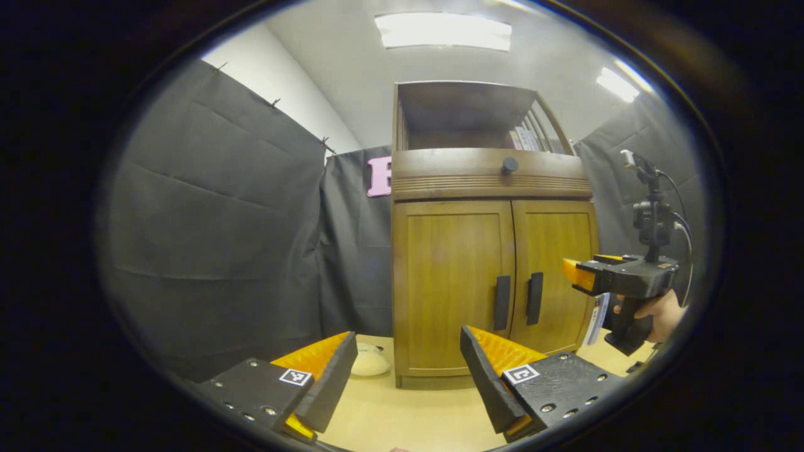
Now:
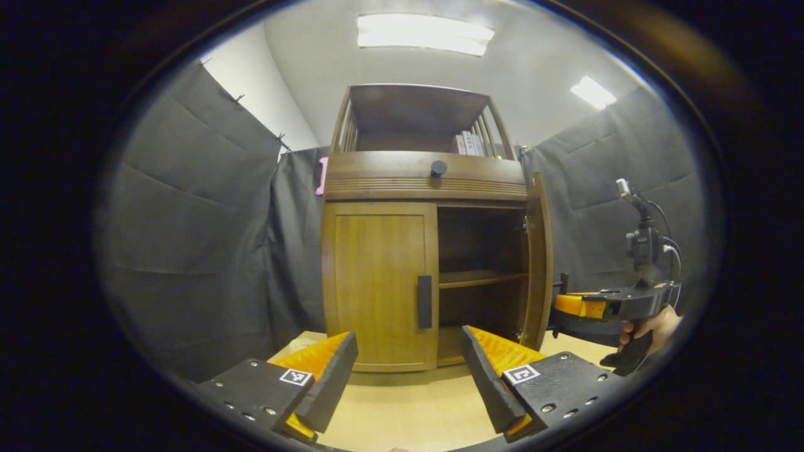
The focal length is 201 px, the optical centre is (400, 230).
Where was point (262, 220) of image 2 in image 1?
[314, 224]
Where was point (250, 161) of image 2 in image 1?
[297, 164]
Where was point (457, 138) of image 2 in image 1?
[511, 134]
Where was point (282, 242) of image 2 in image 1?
[335, 245]
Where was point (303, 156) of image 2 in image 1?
[350, 158]
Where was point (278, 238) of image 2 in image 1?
[331, 241]
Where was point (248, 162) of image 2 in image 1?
[294, 165]
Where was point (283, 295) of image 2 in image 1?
[337, 298]
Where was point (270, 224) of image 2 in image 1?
[322, 227]
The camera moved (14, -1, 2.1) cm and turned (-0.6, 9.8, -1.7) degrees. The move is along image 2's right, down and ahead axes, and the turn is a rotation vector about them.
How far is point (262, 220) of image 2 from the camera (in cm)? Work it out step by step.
In image 1: (314, 224)
Lens distortion: too large to triangulate
Depth by eye ≈ 113.6 cm
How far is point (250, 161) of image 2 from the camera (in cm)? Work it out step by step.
In image 1: (297, 164)
Lens distortion: too large to triangulate
Depth by eye ≈ 101.8 cm
